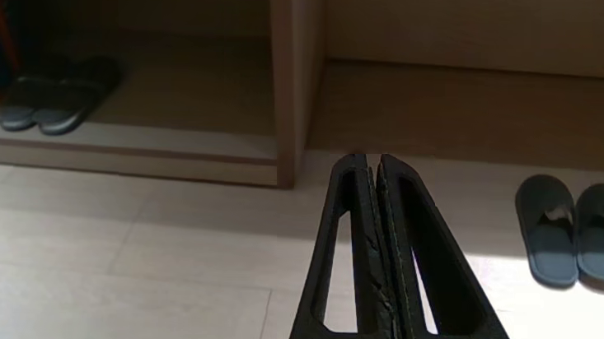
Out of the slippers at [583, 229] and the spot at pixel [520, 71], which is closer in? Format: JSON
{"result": "slippers at [583, 229]"}
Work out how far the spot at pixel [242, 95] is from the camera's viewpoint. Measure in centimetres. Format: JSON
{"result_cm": 121.1}
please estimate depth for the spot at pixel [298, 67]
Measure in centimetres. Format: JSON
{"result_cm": 96.4}
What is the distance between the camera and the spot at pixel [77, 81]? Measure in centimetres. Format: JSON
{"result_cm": 119.6}
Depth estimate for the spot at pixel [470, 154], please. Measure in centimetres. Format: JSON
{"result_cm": 115.2}
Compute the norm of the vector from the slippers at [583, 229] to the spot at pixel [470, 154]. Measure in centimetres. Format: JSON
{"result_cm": 29.2}
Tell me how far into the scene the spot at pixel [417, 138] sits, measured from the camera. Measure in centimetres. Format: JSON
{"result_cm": 119.5}
